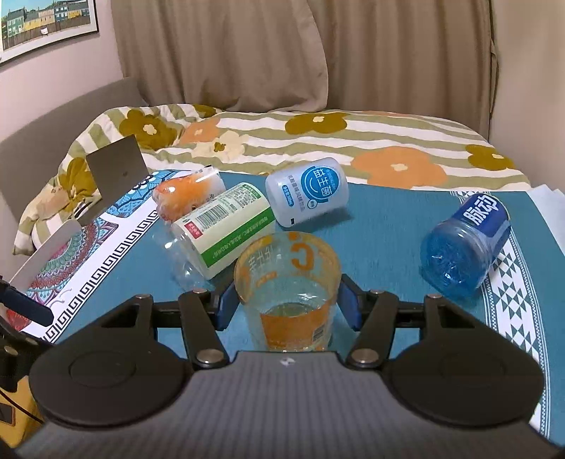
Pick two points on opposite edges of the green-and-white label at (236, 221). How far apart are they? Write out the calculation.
Physical size ~ 8.5 cm
Edges: (188, 251), (268, 202)
Size in the image = sqrt((268 - 188)**2 + (251 - 202)**2) = 94 px
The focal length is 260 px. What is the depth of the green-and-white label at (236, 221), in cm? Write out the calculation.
Depth = focal length * physical size / size in the image = 260 * 8.5 / 94 = 23.5 cm
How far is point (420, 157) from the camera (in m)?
0.753
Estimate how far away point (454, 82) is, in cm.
101.6
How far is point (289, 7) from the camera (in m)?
0.940
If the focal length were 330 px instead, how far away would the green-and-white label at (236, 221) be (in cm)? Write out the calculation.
Depth = focal length * physical size / size in the image = 330 * 8.5 / 94 = 29.8 cm
